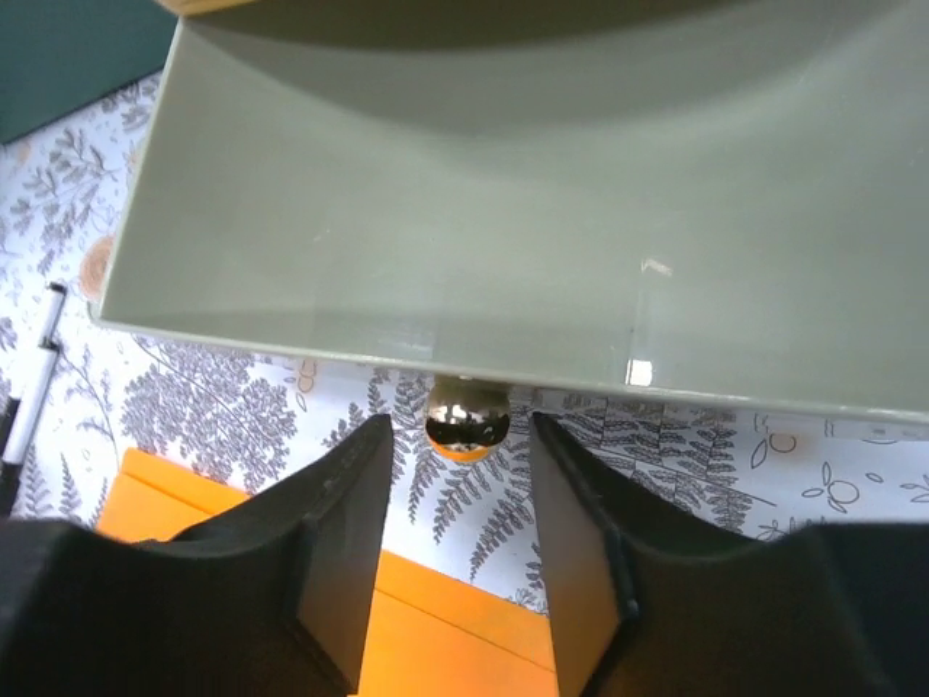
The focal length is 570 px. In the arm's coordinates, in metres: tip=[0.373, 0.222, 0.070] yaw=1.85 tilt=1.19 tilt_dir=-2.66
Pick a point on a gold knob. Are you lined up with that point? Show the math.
Gold knob: pixel (466, 410)
Going straight down, the gripper lands at: (459, 428)
Offset right in the image: about 0.007 m
Offset up in the image: about 0.002 m
Image right, in the arm's axes = (cos(yaw), sin(yaw)) = (cos(1.85), sin(1.85)) = (-0.276, 0.961)
Image up, in the arm's axes = (-sin(yaw), cos(yaw)) = (-0.961, -0.276)
Move = offset right * image right + offset up * image up = 0.007 * (-0.276, 0.961) + 0.002 * (-0.961, -0.276) = (-0.004, 0.006) m
New position = tip + move = (0.373, 0.222) + (-0.004, 0.006) = (0.369, 0.228) m
Length of the move = sqrt((-0.004)^2 + 0.006^2) = 0.007 m
Lined up (within 0.02 m)? 0.007 < 0.02, so yes
